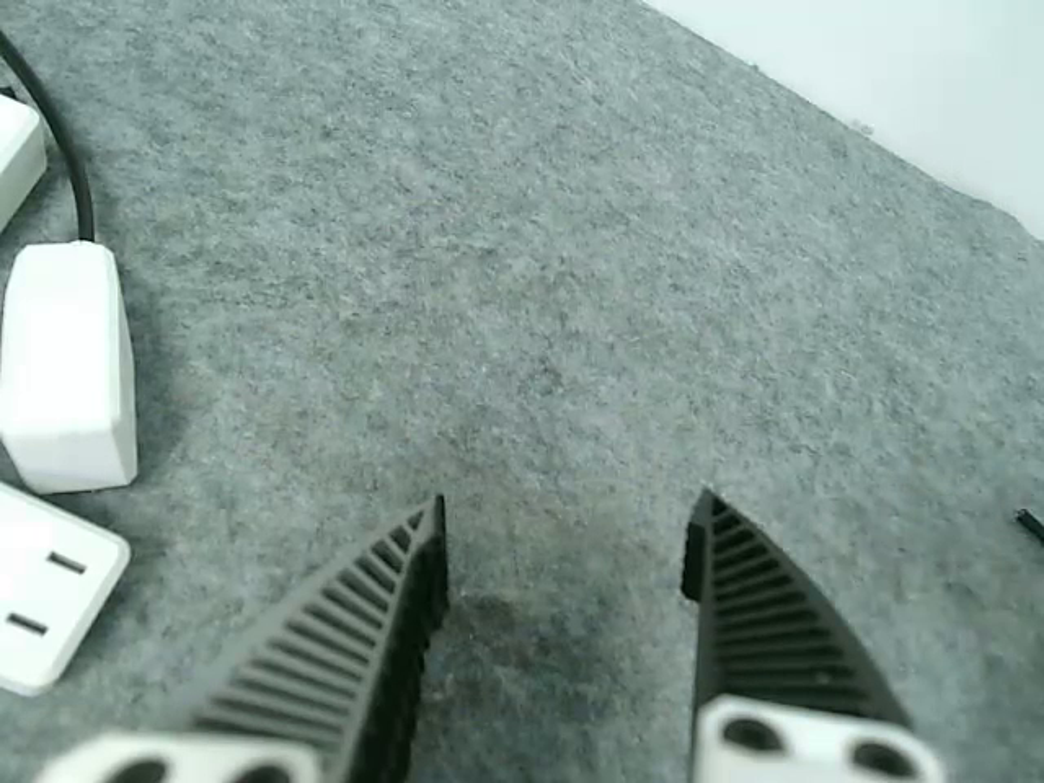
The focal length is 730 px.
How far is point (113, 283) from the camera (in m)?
0.162
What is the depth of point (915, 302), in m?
0.368
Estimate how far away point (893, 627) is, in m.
0.252
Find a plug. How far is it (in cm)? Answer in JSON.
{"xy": [23, 154], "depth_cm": 17.8}
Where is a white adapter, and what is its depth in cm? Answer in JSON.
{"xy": [67, 359], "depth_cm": 14.7}
